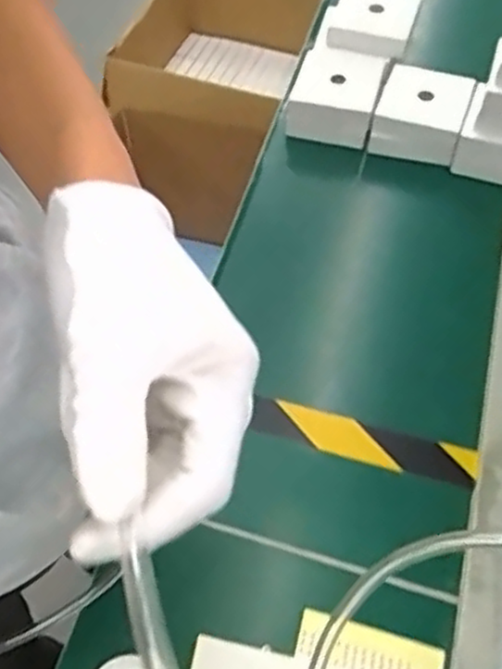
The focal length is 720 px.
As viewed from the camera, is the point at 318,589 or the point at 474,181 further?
the point at 474,181

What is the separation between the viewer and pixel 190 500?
236 mm

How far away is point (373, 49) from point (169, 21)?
125.7 cm

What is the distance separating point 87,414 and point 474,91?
776mm

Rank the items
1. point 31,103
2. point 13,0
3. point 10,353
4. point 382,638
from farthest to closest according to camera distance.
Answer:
point 382,638
point 10,353
point 13,0
point 31,103

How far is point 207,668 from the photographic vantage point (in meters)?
0.60

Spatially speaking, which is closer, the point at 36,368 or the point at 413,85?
the point at 36,368

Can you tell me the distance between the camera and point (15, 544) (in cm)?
44.3

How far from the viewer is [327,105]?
922mm

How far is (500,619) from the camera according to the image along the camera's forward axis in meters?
0.62

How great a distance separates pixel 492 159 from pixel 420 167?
3.40 inches

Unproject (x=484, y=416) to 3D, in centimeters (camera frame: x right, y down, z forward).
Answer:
(22.1, 7.8, 71.5)

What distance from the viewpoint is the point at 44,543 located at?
466 mm

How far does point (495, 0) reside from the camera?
54.02 inches

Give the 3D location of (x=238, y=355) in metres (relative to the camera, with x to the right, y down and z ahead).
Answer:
(-0.005, 0.007, 0.249)

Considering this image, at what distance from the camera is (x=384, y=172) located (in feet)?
3.08

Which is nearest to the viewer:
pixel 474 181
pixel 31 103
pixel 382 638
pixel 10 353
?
pixel 31 103

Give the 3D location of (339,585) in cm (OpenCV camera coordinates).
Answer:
(7.3, 21.2, 62.8)

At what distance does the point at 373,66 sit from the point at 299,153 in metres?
0.14

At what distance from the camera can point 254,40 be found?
1.96 meters

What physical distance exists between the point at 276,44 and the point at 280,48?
0.01m

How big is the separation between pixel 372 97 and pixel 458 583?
57.9cm

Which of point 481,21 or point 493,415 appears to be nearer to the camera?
point 493,415
